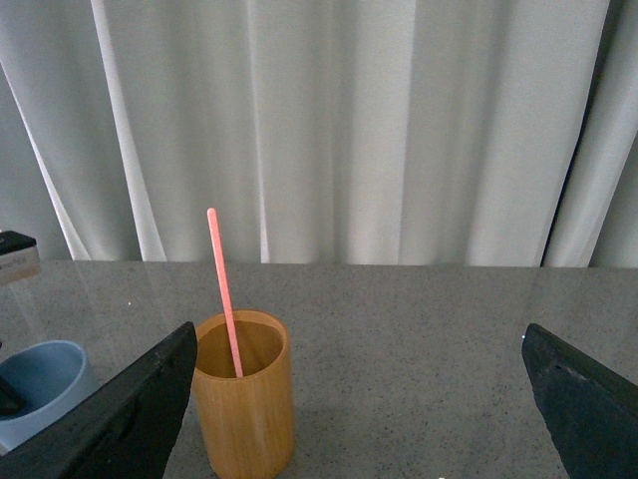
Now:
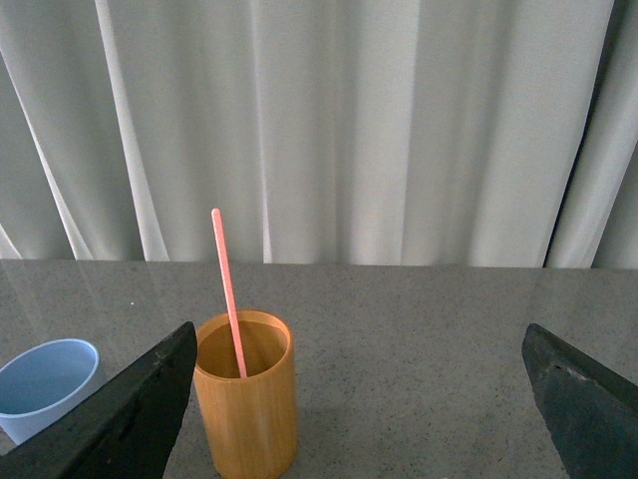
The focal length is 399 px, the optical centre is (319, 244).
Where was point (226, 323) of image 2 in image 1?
[222, 323]
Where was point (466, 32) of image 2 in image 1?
[462, 31]
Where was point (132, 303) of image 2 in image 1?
[129, 304]
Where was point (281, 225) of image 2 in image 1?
[278, 224]
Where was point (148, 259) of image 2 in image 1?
[145, 260]
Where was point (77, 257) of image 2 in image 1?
[74, 258]
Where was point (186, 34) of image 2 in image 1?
[183, 34]
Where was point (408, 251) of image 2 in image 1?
[405, 251]
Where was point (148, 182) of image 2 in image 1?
[145, 182]
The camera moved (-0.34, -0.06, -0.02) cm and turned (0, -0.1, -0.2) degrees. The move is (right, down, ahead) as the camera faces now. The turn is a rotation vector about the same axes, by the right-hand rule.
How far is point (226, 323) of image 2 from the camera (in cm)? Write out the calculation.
Same point in image 1: (222, 323)
Lens distortion: small
Without the rotation = (222, 323) rotated by (0, 0.1, 0.2) degrees = (222, 323)
Disparity in x = 222 - 226 = -4 px, too small to triangulate
Estimated depth ≈ 33.9 cm
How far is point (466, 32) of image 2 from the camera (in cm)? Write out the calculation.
Same point in image 1: (462, 31)
Lens distortion: small
Without the rotation = (462, 31) rotated by (0, 0.1, 0.2) degrees = (464, 31)
Disparity in x = 464 - 466 = -2 px, too small to triangulate
Estimated depth ≈ 48.3 cm
